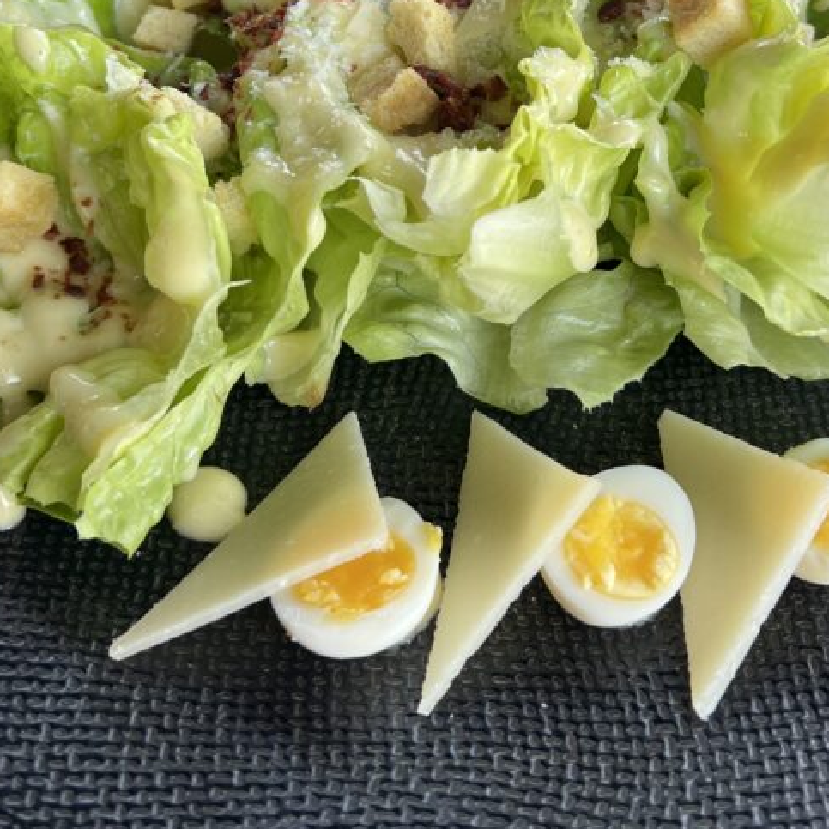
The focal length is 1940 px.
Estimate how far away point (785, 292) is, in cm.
41.2
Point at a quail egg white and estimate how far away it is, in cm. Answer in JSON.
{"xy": [368, 593], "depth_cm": 38.1}
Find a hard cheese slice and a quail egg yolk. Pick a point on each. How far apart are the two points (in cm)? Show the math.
Hard cheese slice: pixel (735, 543), depth ~ 39.0 cm
Quail egg yolk: pixel (361, 580), depth ~ 38.2 cm
Gap across the image ~ 7.5 cm
Depth gap = 39.0 - 38.2 = 0.8 cm
Straight-line distance = sqrt(gap across the image**2 + depth gap**2) = sqrt(7.5**2 + 0.8**2) = 7.5 cm
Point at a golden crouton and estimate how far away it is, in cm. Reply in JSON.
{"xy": [709, 12], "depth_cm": 41.9}
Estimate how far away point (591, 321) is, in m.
0.43
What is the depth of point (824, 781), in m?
0.35
